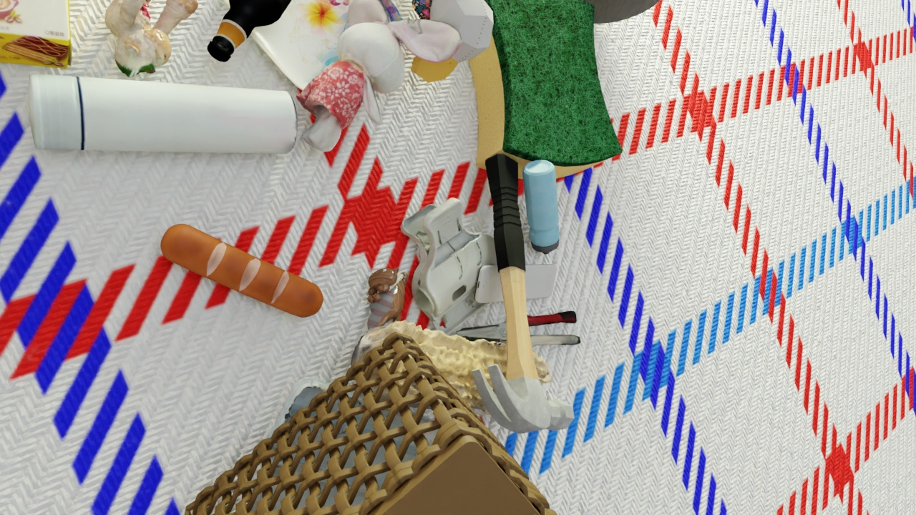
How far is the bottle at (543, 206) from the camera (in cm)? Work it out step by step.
Edge pixels: (537, 160), (546, 253)
True span across the line of sight ≈ 12.0 cm
Span in the image = sqrt((546 - 537)^2 + (253 - 160)^2) = 93 px
Focal length ≈ 660 px
Depth = focal length * true span / span in the image = 660 * 12.0 / 93 = 85.2 cm
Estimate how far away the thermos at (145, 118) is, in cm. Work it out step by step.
Edge pixels: (28, 112), (296, 120)
True span across the line of sight ≈ 25.7 cm
Span in the image = sqrt((296 - 28)^2 + (120 - 112)^2) = 268 px
Depth = focal length * true span / span in the image = 660 * 25.7 / 268 = 63.3 cm
